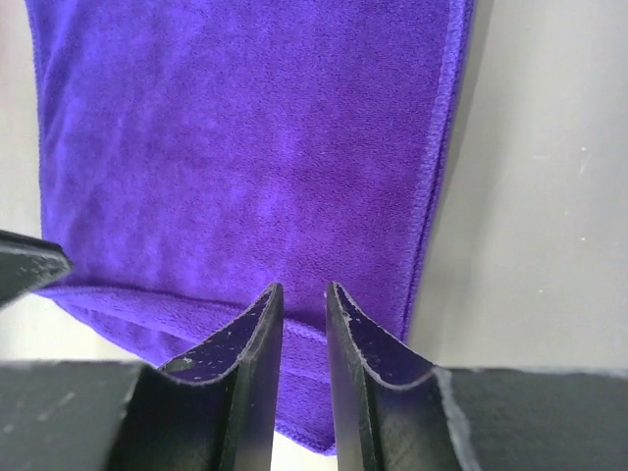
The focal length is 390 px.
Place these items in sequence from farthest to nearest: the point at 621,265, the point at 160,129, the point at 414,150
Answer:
the point at 160,129 > the point at 414,150 > the point at 621,265

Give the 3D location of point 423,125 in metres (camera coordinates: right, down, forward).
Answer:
(0.045, -0.047, 0.158)

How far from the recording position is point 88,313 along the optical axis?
0.291 meters

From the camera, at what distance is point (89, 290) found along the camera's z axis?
0.888 feet

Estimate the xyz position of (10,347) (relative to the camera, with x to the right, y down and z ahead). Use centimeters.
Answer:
(-29.0, 10.4, 36.3)

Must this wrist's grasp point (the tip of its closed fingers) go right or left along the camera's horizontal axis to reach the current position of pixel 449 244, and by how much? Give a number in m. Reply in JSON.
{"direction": "right", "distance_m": 0.060}

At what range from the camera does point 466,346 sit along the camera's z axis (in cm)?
16.0

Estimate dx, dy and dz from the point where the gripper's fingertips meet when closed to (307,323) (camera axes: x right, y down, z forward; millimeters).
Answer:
(1, 22, 44)

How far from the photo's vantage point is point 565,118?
0.446 feet

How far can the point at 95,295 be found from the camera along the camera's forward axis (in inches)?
10.43

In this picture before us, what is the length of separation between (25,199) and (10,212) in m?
0.030

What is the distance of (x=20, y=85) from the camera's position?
307 millimetres

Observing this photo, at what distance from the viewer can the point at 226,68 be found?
0.206 metres

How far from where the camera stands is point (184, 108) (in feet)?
0.731

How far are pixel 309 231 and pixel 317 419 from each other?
0.097 meters

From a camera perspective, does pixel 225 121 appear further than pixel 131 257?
No

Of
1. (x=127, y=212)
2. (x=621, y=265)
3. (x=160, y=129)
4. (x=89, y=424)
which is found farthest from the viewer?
(x=127, y=212)

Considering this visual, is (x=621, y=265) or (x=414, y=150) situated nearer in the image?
(x=621, y=265)

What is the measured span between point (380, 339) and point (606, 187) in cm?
10.4

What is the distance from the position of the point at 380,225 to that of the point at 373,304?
0.037 metres

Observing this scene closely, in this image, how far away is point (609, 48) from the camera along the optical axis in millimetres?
128

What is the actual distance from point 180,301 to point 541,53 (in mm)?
219

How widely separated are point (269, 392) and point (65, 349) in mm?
296

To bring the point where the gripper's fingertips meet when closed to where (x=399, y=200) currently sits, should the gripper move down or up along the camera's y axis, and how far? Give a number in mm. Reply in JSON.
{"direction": "up", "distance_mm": 37}

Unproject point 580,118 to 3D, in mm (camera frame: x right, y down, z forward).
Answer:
(94, -43, 134)

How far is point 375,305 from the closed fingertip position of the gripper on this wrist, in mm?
43

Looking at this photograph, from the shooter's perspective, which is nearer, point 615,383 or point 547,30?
point 615,383
